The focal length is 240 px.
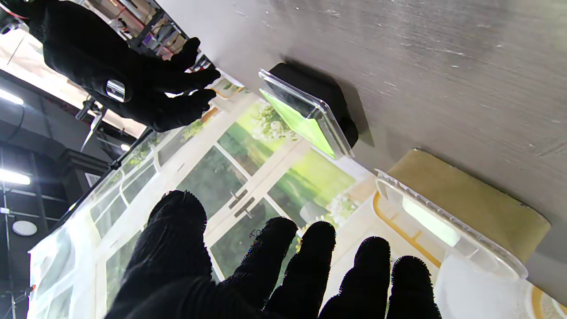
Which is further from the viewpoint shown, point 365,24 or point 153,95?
point 153,95

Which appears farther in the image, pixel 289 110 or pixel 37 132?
pixel 37 132

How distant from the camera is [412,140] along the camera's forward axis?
0.29m

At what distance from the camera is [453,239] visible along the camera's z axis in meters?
0.27

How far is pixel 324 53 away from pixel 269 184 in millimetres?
423

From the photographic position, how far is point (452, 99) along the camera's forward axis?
186 mm

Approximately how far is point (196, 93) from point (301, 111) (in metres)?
0.14

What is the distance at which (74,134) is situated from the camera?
10.313ft

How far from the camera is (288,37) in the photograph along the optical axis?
31.3 cm

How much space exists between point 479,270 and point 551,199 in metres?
0.13

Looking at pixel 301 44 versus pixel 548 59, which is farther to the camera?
pixel 301 44

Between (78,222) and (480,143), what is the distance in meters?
1.29

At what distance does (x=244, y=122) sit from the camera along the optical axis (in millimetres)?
813

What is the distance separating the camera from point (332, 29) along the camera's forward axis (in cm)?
22.8

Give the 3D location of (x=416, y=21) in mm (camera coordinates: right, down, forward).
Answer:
(88, -94, 152)

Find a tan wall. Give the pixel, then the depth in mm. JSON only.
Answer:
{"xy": [465, 204], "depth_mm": 244}

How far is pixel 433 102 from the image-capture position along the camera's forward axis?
0.20 meters

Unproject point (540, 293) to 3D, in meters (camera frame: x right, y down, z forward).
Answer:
(0.409, 0.193, 0.366)
